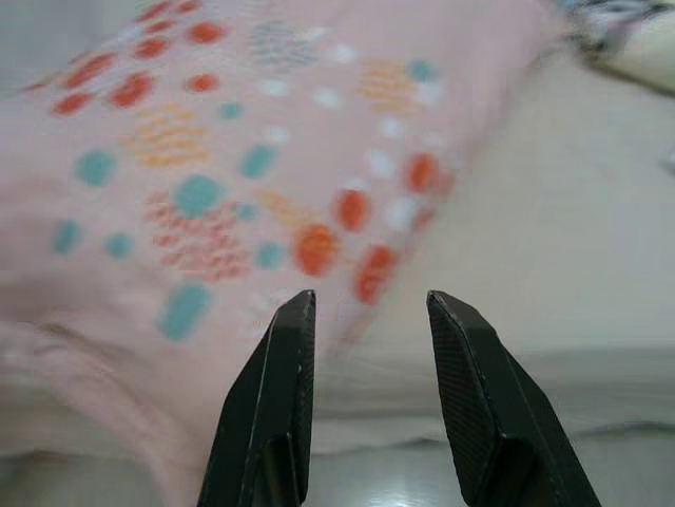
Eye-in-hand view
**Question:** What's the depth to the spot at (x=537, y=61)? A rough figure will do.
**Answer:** Depth: 56 cm.

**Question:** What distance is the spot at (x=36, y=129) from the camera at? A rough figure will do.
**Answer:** 31 cm, roughly.

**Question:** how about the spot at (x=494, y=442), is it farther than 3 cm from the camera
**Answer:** Yes

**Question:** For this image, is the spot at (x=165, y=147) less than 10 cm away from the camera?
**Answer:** No

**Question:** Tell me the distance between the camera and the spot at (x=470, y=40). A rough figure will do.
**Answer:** 44 cm, roughly.

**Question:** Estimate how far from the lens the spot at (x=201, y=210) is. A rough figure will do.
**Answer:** The camera is 29 cm from the spot at (x=201, y=210).

